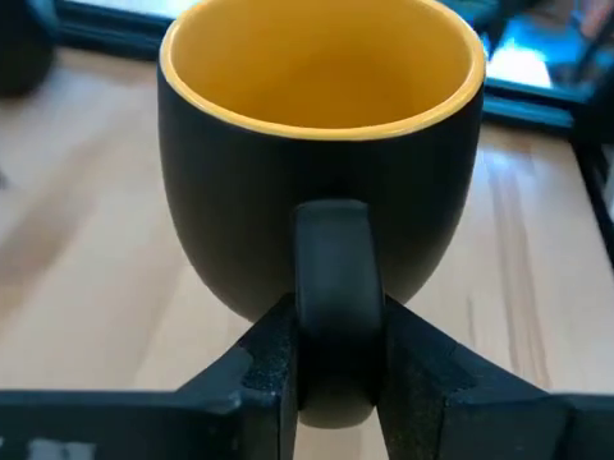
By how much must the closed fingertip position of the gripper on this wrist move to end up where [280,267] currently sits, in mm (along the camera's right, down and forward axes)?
(-13, -10, 1)

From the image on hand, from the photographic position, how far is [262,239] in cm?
10.7

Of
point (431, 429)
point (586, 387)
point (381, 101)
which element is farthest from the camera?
point (586, 387)

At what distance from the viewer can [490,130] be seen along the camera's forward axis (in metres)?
0.452

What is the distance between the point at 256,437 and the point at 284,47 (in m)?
0.138

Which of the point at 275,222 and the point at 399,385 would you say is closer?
the point at 399,385

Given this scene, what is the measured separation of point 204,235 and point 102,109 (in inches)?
14.57

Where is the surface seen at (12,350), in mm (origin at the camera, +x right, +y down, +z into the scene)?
(-187, 77, 253)

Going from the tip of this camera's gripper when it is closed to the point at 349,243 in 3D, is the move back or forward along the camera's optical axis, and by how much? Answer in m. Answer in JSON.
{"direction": "back", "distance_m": 0.021}

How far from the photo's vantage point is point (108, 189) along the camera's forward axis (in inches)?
13.67

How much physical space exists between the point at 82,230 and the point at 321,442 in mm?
235

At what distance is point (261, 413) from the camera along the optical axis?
0.044m

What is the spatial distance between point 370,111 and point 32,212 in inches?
11.69

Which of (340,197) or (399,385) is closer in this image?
(399,385)

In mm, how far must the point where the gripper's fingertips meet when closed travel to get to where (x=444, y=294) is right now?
226

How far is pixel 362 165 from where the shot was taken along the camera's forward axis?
9.5cm

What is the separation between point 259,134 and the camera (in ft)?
0.303

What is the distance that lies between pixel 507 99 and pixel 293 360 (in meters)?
0.486

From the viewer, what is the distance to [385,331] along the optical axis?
8.3cm

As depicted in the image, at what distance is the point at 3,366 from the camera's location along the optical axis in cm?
24.6

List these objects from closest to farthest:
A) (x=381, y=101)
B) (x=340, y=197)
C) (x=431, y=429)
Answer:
(x=431, y=429) → (x=340, y=197) → (x=381, y=101)

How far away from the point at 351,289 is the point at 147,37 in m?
0.509

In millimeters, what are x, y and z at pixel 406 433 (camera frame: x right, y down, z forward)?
(17, 36, 73)

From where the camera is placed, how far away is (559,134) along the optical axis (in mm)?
449

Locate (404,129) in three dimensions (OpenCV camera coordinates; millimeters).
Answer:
(22, -23, 94)

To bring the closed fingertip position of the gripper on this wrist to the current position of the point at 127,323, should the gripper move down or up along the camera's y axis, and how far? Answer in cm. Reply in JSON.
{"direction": "down", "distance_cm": 4.3}

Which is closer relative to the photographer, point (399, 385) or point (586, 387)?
point (399, 385)
